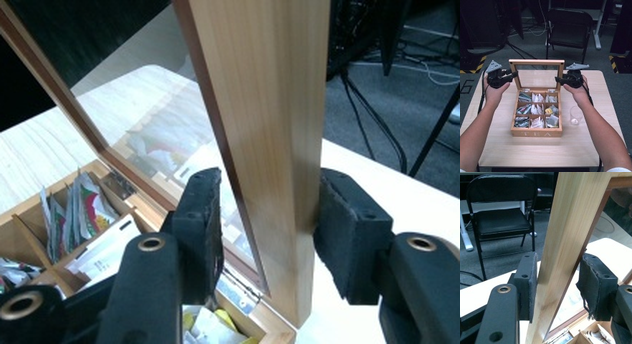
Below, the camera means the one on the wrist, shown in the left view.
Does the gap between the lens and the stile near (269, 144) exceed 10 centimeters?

no

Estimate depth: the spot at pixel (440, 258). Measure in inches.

2.4 inches

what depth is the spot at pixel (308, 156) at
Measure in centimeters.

7.2 centimeters

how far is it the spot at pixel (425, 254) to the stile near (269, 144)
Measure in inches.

1.5 inches

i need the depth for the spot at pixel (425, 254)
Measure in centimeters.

6.2 centimeters

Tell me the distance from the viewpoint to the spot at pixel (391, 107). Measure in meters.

1.502 meters

